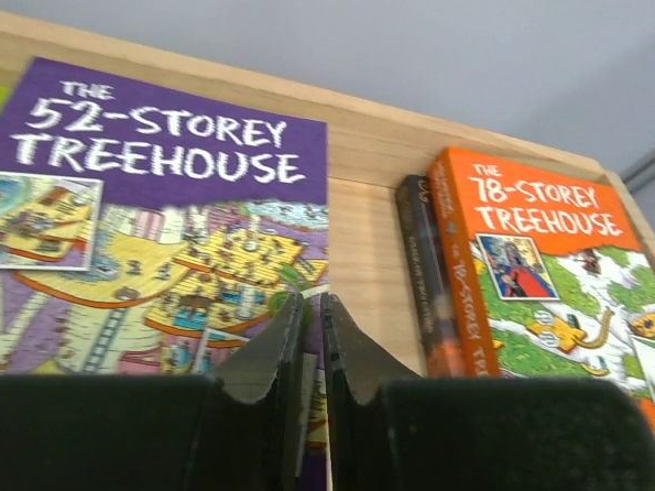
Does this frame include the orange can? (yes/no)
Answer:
no
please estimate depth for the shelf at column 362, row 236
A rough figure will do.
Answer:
That's 0.25 metres.
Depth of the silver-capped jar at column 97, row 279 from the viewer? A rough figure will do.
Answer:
I can't find the silver-capped jar in this picture.
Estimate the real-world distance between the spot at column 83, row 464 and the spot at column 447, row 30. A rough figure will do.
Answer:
Estimated: 0.49 metres.
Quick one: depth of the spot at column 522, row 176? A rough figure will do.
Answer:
Maybe 0.27 metres.
